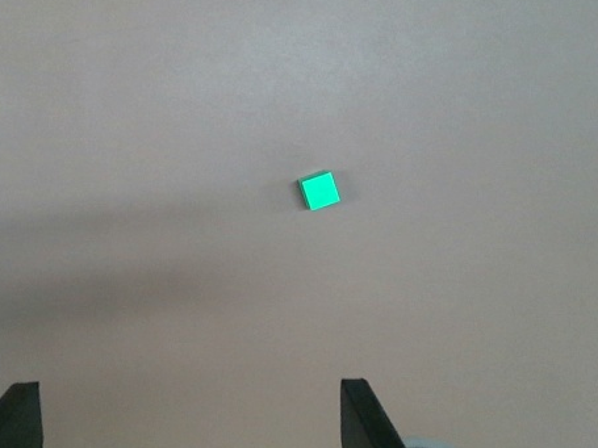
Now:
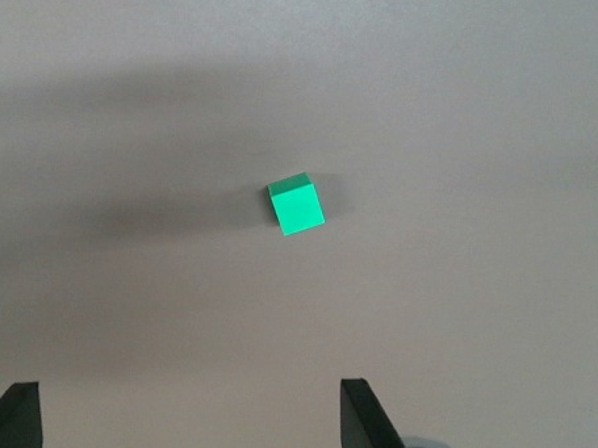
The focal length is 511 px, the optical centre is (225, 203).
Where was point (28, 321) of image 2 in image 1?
[114, 286]
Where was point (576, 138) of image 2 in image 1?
[511, 146]
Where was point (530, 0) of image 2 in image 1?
[469, 53]
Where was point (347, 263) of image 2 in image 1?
[355, 239]
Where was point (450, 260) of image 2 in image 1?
[431, 238]
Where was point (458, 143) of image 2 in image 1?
[429, 150]
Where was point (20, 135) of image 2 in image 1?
[123, 143]
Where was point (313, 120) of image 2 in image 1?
[328, 132]
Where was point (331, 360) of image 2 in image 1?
[346, 320]
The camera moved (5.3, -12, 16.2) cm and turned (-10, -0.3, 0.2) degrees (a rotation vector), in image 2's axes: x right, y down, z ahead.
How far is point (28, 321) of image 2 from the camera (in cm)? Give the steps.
Same point in image 1: (114, 286)
Lens distortion: small
Corrected for the turn = (114, 286) rotated by (10, 0.3, -0.2) degrees = (118, 196)
Disparity in y = 196 - 321 = -125 px
Pixels from centre = 196 - 203 = -7 px
Depth = (focal length * move down - pixels from centre * move ahead) / disparity = (511 * (-12) - (-7) * 16.2) / (-125) = (-6132 - (-113.4)) / (-125) = -6018.6 / (-125) = 48.1 cm
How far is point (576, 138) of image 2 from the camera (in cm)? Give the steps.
Same point in image 1: (511, 146)
Lens distortion: small
Corrected for the turn = (511, 146) rotated by (10, 0.3, -0.2) degrees = (525, 52)
Disparity in y = 52 - 138 = -86 px
Pixels from centre = 52 - 203 = -151 px
Depth = (focal length * move down - pixels from centre * move ahead) / disparity = (511 * (-12) - (-151) * 16.2) / (-86) = (-6132 - (-2446.2)) / (-86) = -3685.8 / (-86) = 42.9 cm
